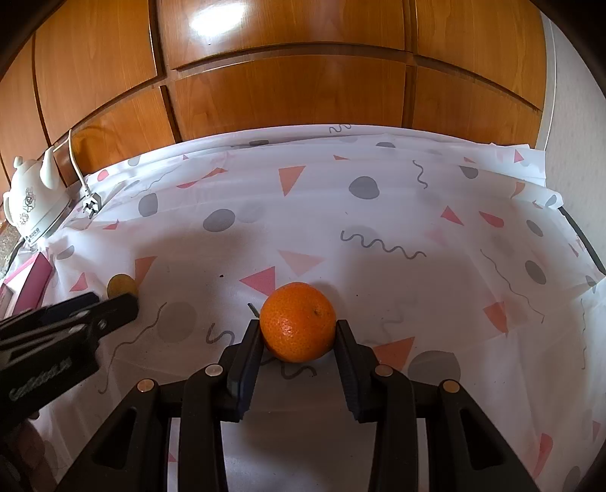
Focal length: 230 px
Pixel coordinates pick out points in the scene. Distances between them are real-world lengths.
Say how far the spot at (284, 418) is from the spot at (347, 307).
Straight line: 2.8 inches.
What distance separates the spot at (288, 156) from the camera?
10.6 inches.
How far does the spot at (278, 276) lie from the point of view of this shot?
Close to 6.0 inches.
Answer this for the image: the spot at (347, 307) closer to the camera than the spot at (269, 210)?
yep
Can you tell me which is farther away, the spot at (284, 418) or the spot at (409, 282)?
It's the spot at (409, 282).
So how far away from us is the spot at (428, 107) in this picture?
Roughly 10.6 inches.
